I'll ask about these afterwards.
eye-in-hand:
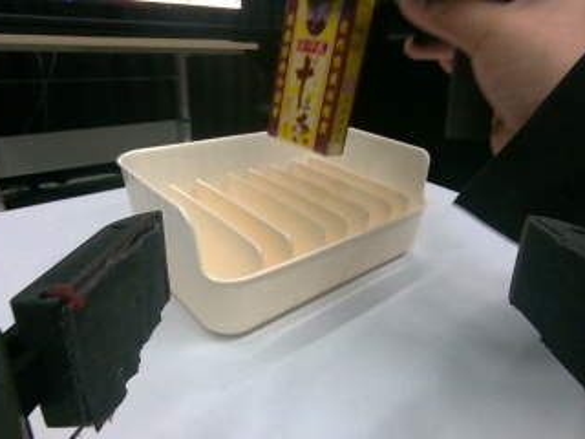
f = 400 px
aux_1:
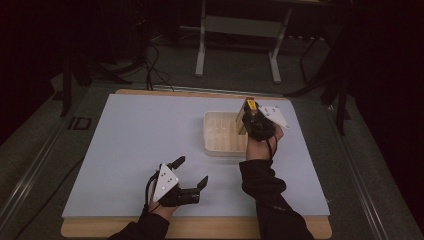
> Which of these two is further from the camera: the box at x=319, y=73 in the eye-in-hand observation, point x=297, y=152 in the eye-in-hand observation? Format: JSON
{"result": "point x=297, y=152 in the eye-in-hand observation"}
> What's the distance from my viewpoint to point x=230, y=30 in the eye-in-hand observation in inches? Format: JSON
{"result_in": 51.4}
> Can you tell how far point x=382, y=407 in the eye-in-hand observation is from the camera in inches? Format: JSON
{"result_in": 8.5}
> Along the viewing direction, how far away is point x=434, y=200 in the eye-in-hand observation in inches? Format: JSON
{"result_in": 19.5}
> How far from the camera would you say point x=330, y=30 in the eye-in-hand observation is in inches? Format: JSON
{"result_in": 10.4}
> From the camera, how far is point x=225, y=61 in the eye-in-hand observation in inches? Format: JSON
{"result_in": 93.7}
